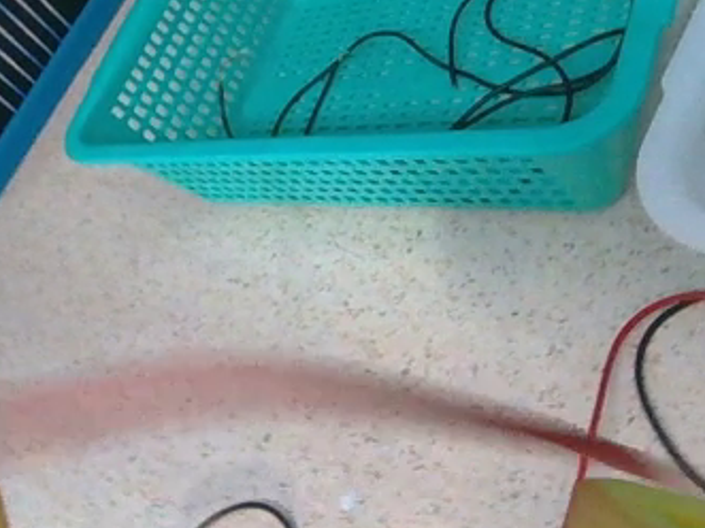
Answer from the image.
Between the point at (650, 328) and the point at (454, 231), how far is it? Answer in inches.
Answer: 4.7 inches
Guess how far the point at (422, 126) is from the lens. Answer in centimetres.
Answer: 51.2 centimetres
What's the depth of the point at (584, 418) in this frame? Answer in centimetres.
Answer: 38.3 centimetres
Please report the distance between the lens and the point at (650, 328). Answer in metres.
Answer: 0.386 metres
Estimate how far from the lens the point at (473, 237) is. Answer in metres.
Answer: 0.459 metres
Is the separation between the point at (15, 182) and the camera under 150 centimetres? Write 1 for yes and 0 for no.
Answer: 1
